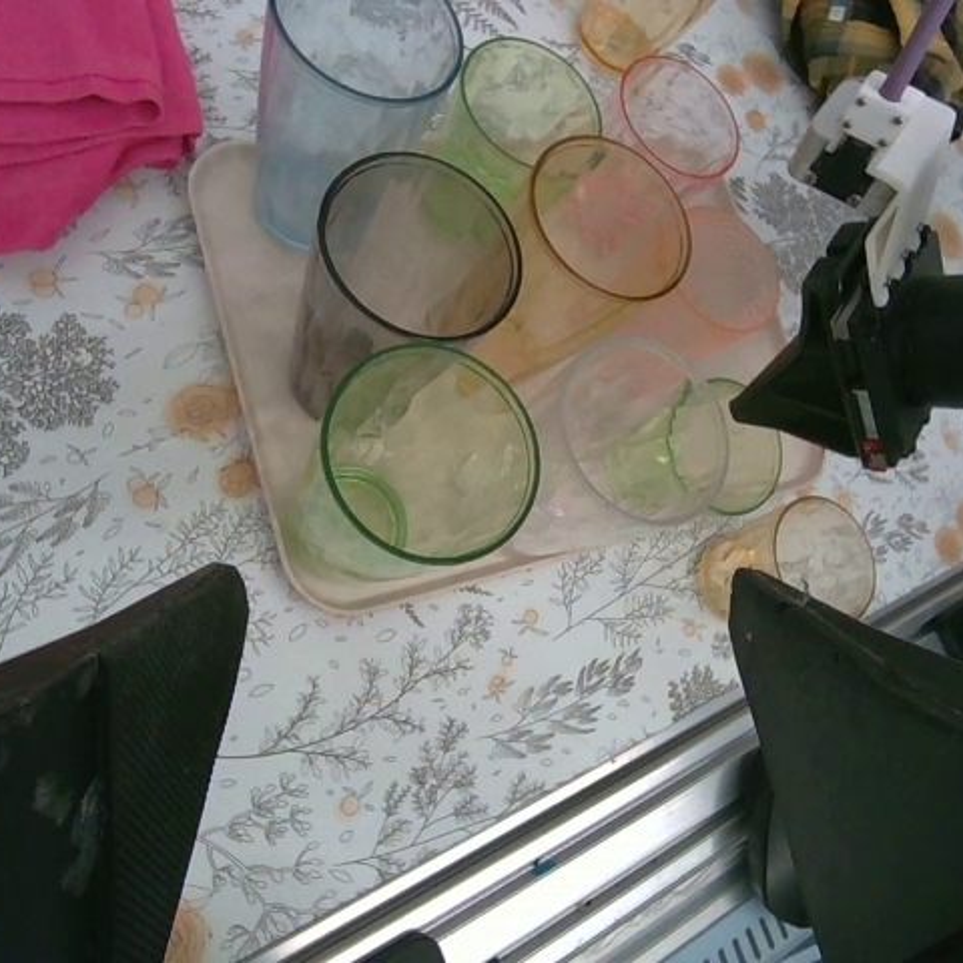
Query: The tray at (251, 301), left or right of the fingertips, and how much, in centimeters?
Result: 12.6 to the left
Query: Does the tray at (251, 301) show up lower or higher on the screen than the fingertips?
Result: higher
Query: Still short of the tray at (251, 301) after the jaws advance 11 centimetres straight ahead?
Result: yes
